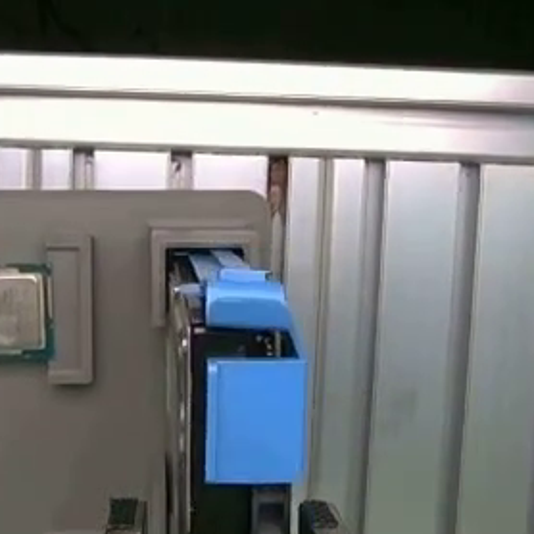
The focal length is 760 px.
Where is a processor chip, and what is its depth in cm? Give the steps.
Position in the image: (2, 300)
Edges: (4, 266), (4, 356)
Apparent size = 356 − 266 = 90 px
True size ≈ 3.5 cm
Distance from the camera = focal length × true size / apparent size = 760 × 3.5 / 90 = 29.6 cm
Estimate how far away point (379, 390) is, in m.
0.32
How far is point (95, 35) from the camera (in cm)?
112.0
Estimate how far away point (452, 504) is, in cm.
32.6
